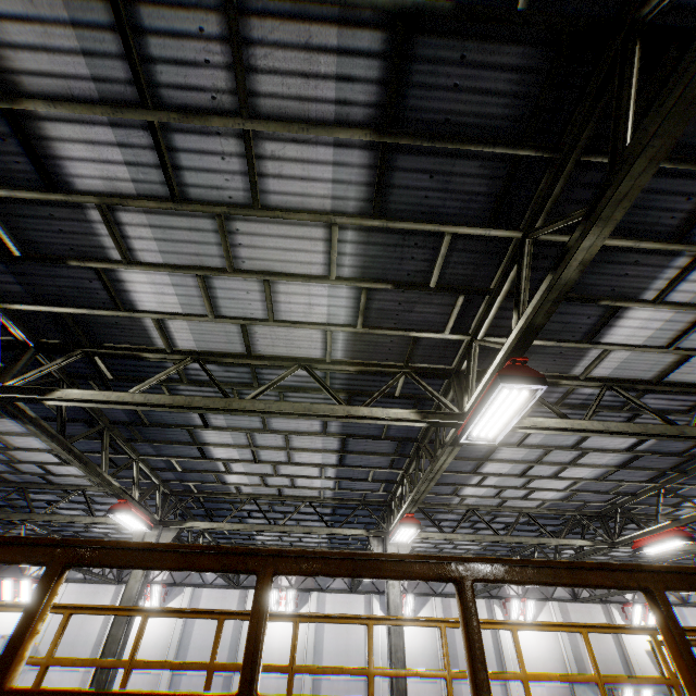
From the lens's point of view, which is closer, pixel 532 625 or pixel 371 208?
pixel 371 208

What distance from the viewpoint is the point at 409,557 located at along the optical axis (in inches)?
69.6

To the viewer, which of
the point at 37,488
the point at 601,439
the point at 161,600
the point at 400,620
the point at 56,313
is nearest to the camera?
the point at 400,620

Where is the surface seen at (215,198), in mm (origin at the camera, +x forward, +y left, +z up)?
(4152, 1577, 1784)

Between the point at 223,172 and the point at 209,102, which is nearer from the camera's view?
the point at 209,102

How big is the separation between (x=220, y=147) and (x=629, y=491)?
1420cm

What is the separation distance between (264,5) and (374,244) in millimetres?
2463

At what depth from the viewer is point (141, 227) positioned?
4469 millimetres

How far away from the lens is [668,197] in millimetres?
4008

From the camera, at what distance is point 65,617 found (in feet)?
14.9

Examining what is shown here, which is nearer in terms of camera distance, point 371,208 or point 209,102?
point 209,102

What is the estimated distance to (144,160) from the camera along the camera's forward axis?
3.85 metres

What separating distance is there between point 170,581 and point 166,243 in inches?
1030

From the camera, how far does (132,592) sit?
389 inches

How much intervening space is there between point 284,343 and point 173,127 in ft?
11.1

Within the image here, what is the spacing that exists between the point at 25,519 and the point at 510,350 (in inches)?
587

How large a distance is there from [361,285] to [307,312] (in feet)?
3.44

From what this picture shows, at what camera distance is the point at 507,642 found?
71.1 ft

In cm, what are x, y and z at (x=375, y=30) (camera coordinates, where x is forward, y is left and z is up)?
(300, -24, 273)

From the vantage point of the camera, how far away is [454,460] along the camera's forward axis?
370 inches

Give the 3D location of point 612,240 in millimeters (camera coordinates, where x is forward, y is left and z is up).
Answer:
(4363, -3320, 1343)

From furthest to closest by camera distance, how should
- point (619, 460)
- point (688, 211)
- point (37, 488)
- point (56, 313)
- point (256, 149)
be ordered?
point (37, 488) → point (619, 460) → point (56, 313) → point (688, 211) → point (256, 149)

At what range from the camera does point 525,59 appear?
3115 mm
